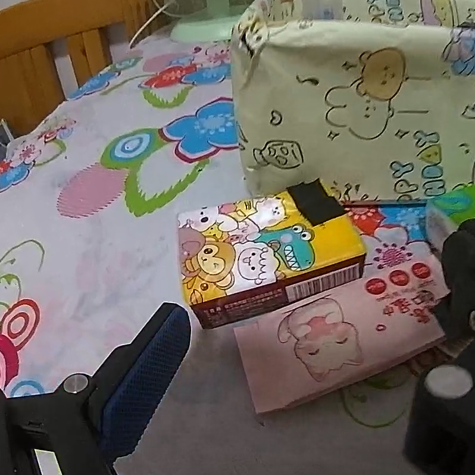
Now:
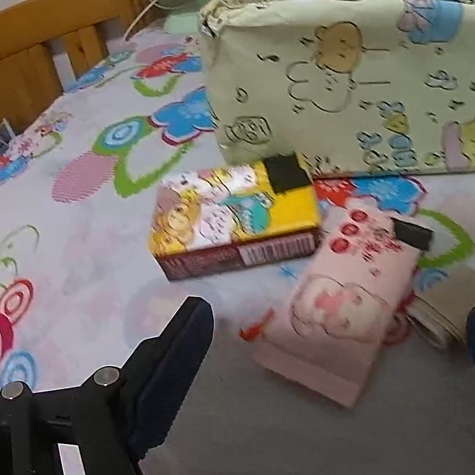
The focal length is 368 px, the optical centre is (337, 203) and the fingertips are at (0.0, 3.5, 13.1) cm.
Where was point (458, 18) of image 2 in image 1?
out of view
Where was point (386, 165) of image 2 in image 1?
[415, 195]
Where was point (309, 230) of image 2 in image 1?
[356, 261]
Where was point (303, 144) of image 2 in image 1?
[335, 171]
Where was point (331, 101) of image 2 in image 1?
[368, 128]
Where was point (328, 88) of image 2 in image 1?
[366, 115]
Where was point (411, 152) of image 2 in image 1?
[440, 182]
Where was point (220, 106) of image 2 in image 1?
[250, 127]
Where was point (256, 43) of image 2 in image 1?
[296, 64]
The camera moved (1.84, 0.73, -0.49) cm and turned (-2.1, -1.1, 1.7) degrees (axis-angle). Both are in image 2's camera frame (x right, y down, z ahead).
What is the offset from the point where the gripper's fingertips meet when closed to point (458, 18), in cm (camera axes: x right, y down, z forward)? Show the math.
Match in image 1: out of view, so can't triangulate
Depth by eye ≈ 13.6 cm
Right of the camera ≈ 5.1 cm
Down from the camera ≈ -7.9 cm
Offset = (right, down, depth) − fingertips = (5.1, -7.9, 13.6) − (0.0, 3.5, 13.1) = (5.1, -11.4, 0.5) cm
Between the fingers? no
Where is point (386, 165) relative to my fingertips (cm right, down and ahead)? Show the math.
Match in image 1: (415, 195)
Lens distortion: small
Corrected for the turn = (415, 195) rotated by (2.1, 1.1, -1.7) degrees = (422, 179)
Disparity in x = 422 − 386 = 36 px
Pixels from centre = 422 − 337 = 85 px
Depth = (focal length × move right − pixels from centre × move ahead) / disparity = (368 × 1.84 − 85 × (-0.49)) / 36 = (677.12 − (-41.65)) / 36 = 718.77 / 36 = 20.0 cm
Right of the camera = (x − centre x) × depth / focal length = (386 − 337) × 20.0 / 368 = 2.7 cm
Down from the camera = (y − centre y) × depth / focal length = (165 − 203) × 20.0 / 368 = -2.1 cm
Offset = (right, down, depth) − fingertips = (2.7, -2.1, 20.0) − (0.0, 3.5, 13.1) = (2.7, -5.6, 6.9) cm
Between the fingers? no
